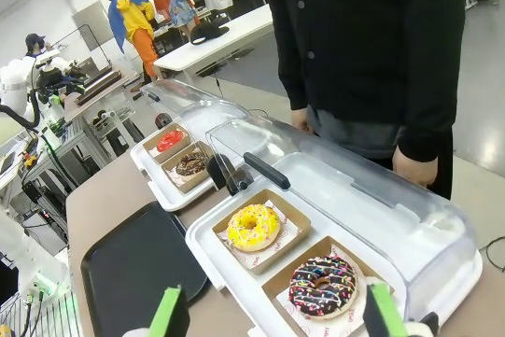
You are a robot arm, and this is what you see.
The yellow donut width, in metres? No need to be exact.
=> Maybe 0.09 m.
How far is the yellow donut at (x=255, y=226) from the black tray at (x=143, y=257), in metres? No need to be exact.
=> About 0.26 m.
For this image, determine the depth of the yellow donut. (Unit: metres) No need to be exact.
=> Depth: 0.59 m.
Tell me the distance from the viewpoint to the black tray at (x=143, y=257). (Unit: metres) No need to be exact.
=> 0.66 m.
